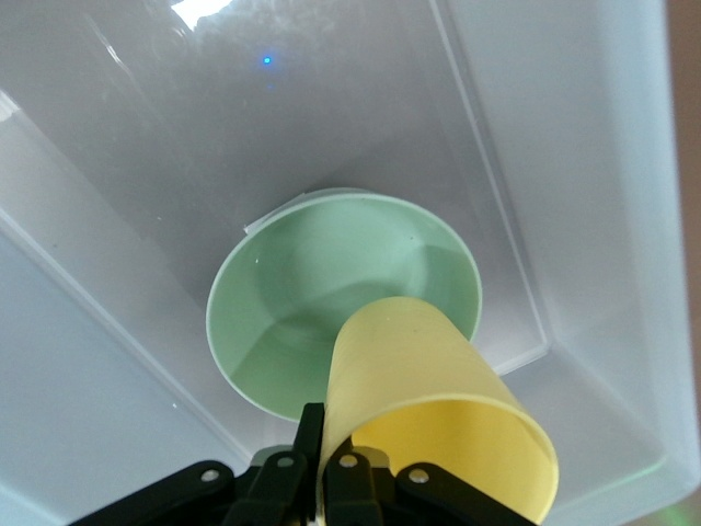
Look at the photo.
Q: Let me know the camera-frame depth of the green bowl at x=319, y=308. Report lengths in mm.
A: 235
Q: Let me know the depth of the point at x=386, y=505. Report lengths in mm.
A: 107
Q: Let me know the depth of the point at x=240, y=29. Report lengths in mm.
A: 172
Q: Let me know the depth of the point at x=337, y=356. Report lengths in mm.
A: 172
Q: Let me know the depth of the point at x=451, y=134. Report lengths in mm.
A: 204
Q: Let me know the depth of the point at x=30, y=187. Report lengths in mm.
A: 188
